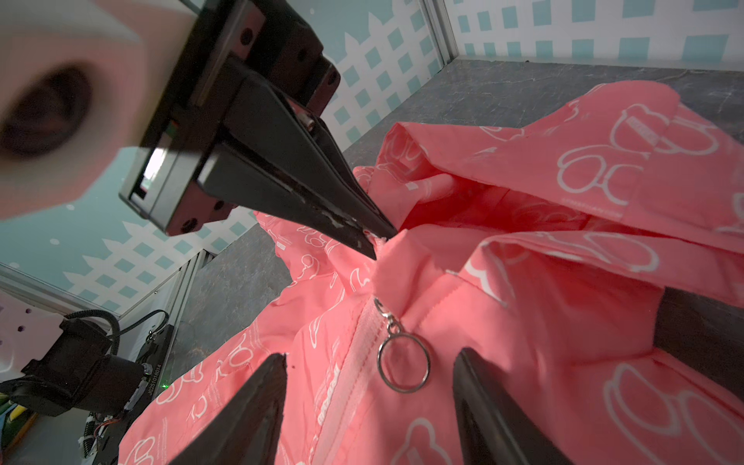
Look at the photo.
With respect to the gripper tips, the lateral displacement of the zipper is 4 millimeters to the left.
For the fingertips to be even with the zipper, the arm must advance 20 millimeters.
